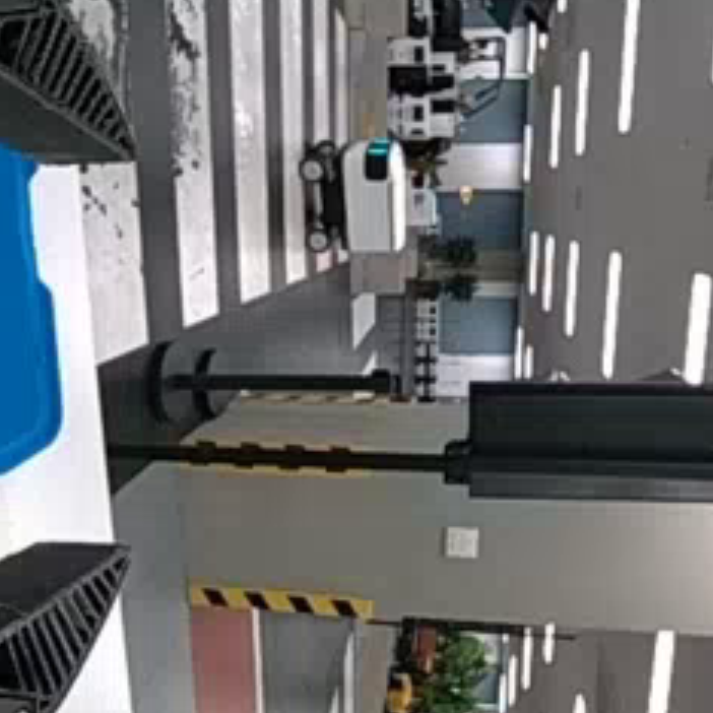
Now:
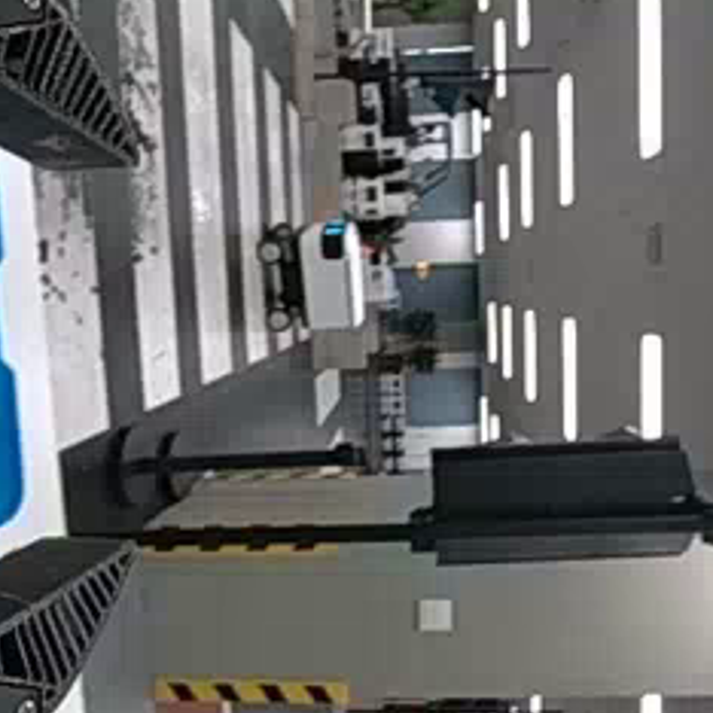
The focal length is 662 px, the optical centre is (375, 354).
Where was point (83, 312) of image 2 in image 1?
[124, 225]
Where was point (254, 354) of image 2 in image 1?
[292, 275]
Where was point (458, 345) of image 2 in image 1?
[497, 274]
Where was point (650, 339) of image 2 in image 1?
[700, 279]
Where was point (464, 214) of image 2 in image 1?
[513, 138]
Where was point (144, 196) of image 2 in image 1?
[186, 107]
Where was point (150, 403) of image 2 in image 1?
[189, 320]
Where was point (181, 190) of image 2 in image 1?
[223, 102]
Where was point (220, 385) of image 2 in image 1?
[258, 304]
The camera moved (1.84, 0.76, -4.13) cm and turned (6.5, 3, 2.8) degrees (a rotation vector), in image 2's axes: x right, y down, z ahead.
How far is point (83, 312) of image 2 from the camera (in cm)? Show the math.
Match in image 1: (124, 225)
Lens distortion: small
Corrected for the turn = (124, 225) rotated by (-6.5, -3, -2.8) degrees = (83, 313)
Shift in y = 313 - 312 = 1 px, too small to triangulate
Depth by eye ≈ 227.5 cm
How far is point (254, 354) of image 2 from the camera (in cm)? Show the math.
Match in image 1: (292, 275)
Lens distortion: small
Corrected for the turn = (292, 275) rotated by (-6.5, -3, -2.8) degrees = (255, 355)
Shift in x = 255 - 254 = 1 px, too small to triangulate
Depth by eye ≈ 460.1 cm
